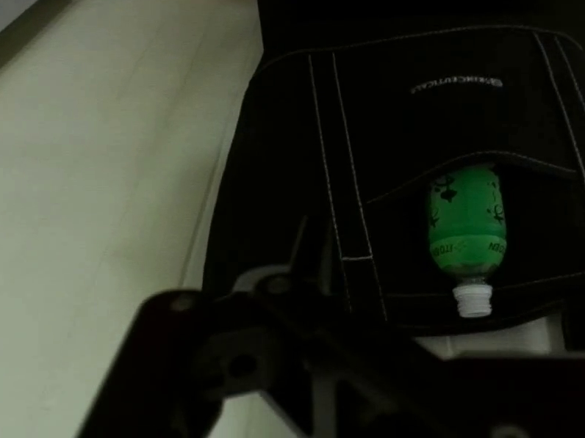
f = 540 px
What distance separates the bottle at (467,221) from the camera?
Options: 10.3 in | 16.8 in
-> 16.8 in
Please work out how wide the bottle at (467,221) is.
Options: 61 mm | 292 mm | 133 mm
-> 61 mm
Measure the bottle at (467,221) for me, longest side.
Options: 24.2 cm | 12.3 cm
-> 12.3 cm
